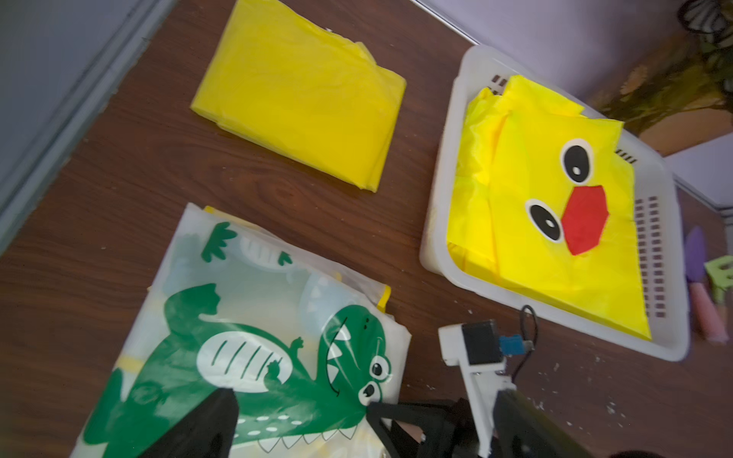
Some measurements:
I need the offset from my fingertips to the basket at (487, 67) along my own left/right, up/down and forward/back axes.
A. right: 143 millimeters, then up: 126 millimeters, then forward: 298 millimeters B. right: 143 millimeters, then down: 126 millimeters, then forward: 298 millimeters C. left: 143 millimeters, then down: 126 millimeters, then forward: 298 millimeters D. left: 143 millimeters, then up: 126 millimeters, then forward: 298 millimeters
A
